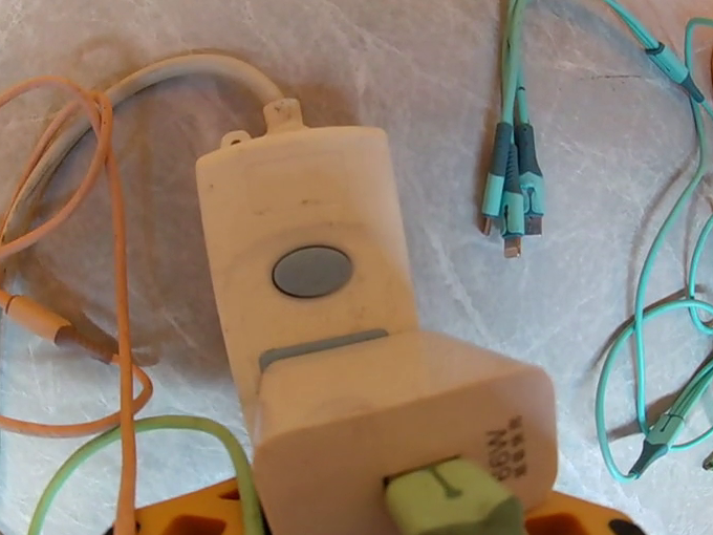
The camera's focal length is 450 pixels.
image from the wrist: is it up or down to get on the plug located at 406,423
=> up
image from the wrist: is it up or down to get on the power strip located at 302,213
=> up
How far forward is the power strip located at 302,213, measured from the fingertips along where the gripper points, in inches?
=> around 1.7 inches
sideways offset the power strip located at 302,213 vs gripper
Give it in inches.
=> 0.7 inches left
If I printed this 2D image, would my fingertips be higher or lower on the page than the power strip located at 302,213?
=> lower
